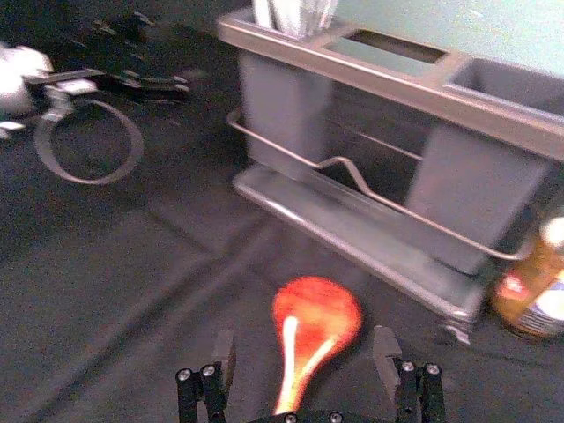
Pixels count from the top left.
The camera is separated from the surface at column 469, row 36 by 63.9 cm.
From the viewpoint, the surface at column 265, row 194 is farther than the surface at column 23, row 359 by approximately 9.7 cm.
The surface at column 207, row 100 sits 47.1 cm from the camera.
